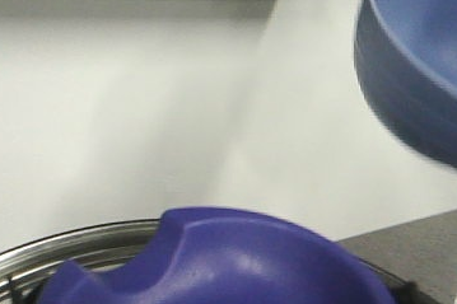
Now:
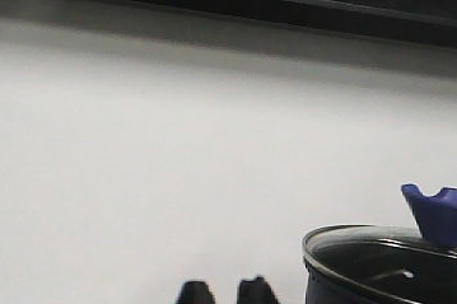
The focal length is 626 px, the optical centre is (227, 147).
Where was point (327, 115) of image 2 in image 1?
[91, 60]
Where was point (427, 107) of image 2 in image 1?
[213, 35]
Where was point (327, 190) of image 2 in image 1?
[102, 150]
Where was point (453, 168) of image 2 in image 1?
[246, 102]
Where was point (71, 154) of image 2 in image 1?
out of view
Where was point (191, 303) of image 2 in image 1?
on the gripper
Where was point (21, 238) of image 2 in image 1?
out of view
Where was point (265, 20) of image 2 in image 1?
out of view
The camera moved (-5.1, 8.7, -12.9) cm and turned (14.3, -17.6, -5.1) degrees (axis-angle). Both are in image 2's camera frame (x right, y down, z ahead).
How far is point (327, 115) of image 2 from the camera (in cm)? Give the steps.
Match in image 1: (91, 60)
Lens distortion: small
Without the rotation = (91, 60) rotated by (-14.3, 17.6, 5.1) degrees = (288, 215)
Disparity in y = 215 - 115 = 100 px
Pixels from centre = 215 - 147 = 68 px
Depth = (focal length * move down - pixels from centre * move ahead) / disparity = (626 * 8.7 - 68 * (-12.9)) / 100 = (5446.2 - (-877.2)) / 100 = 6323.4 / 100 = 63.2 cm
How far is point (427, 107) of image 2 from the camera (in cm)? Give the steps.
Match in image 1: (213, 35)
Lens distortion: small
Without the rotation = (213, 35) rotated by (-14.3, 17.6, 5.1) degrees = (413, 200)
Disparity in y = 200 - 107 = 93 px
Pixels from centre = 200 - 147 = 53 px
Depth = (focal length * move down - pixels from centre * move ahead) / disparity = (626 * 8.7 - 53 * (-12.9)) / 93 = (5446.2 - (-683.7)) / 93 = 6129.9 / 93 = 65.9 cm
